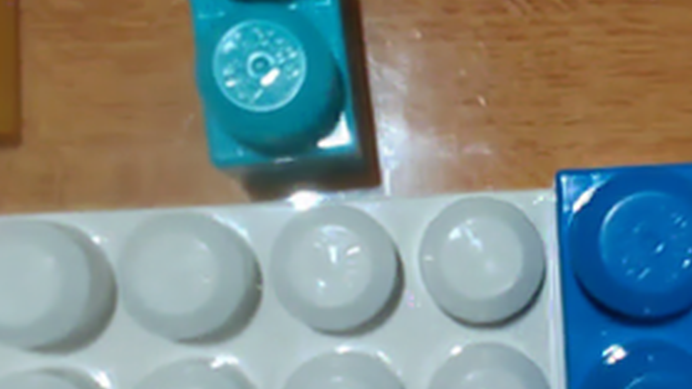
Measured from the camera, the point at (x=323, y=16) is 0.241 m away.
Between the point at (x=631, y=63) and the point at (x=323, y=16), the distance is 0.080 m.
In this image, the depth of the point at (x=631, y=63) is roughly 0.271 m.
